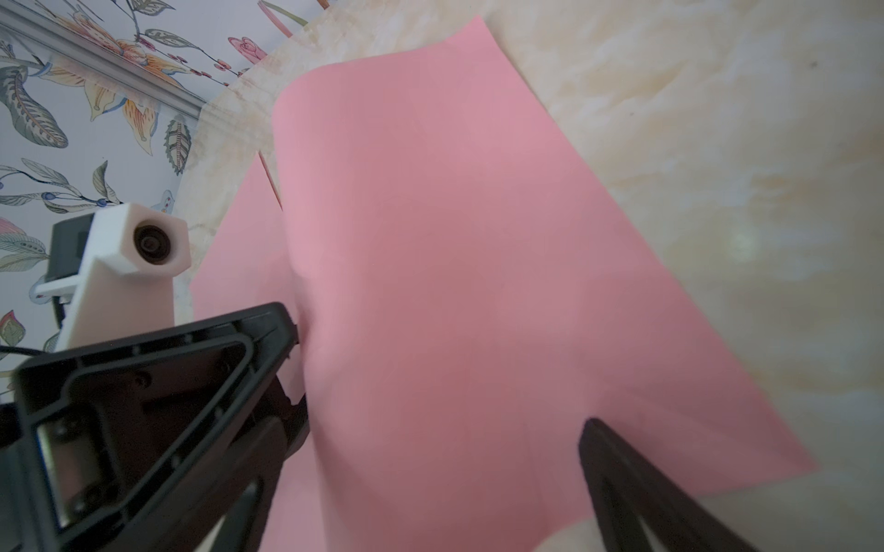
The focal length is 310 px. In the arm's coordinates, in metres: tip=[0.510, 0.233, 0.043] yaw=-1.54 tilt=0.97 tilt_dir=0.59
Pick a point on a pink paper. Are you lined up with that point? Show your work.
Pink paper: pixel (498, 317)
Where the gripper would land, going straight down: (470, 431)
Gap right in the image ≈ 0.013 m
Gap up in the image ≈ 0.038 m
Image right, in the arm's axes = (cos(yaw), sin(yaw)) = (cos(-1.54), sin(-1.54)) = (0.031, -1.000)
Image up, in the arm's axes = (-sin(yaw), cos(yaw)) = (1.000, 0.031)
Move = gap right · image right + gap up · image up = 0.013 · (0.031, -1.000) + 0.038 · (1.000, 0.031) = (0.038, -0.012) m
New position = tip + move = (0.510, 0.233) + (0.038, -0.012) = (0.548, 0.221) m
Distance to move = √(0.038² + (-0.012)²) = 0.040 m
Lined up (within 0.02 m)? 0.040 ≥ 0.02, so no
